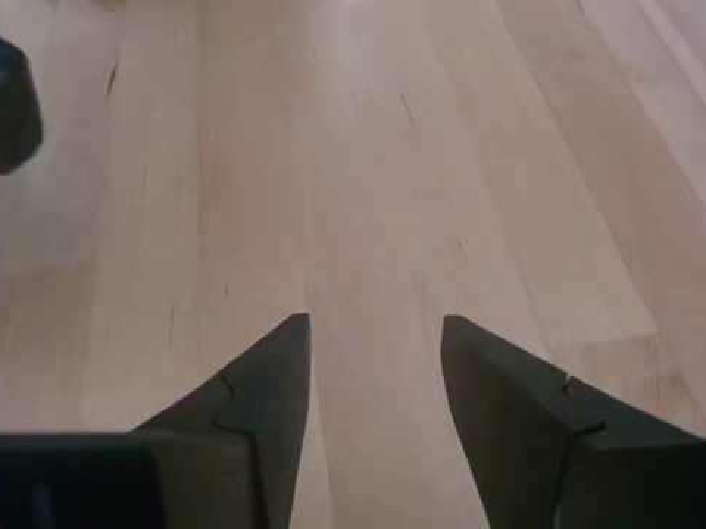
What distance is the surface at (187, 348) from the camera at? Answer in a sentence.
Along the camera's viewing axis, the surface at (187, 348) is 19.6 cm out.
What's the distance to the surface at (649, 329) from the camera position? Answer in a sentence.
The distance from the camera to the surface at (649, 329) is 19.6 cm.
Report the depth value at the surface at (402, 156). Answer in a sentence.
The distance from the camera to the surface at (402, 156) is 24.2 cm.
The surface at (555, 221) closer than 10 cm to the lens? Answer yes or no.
No
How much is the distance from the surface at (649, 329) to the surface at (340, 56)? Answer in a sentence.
The 3D distance between the surface at (649, 329) and the surface at (340, 56) comes to 21.2 cm.
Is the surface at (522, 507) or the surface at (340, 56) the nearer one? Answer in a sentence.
Of the surface at (522, 507) and the surface at (340, 56), the camera is closer to the surface at (522, 507).
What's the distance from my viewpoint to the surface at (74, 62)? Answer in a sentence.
The range from the camera to the surface at (74, 62) is 28.3 cm.
